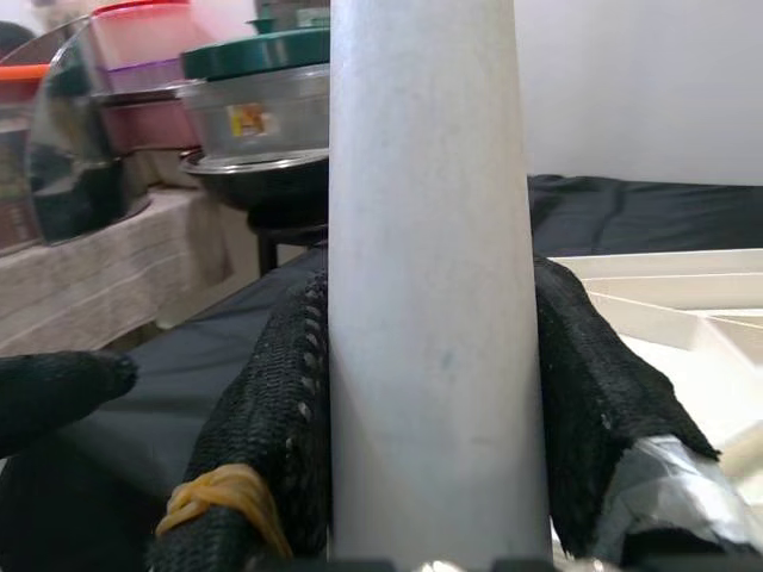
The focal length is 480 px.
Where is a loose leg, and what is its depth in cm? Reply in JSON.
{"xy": [429, 287], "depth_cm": 6.6}
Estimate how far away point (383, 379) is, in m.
0.067
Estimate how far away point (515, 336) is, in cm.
6.8
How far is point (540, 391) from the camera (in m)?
0.071
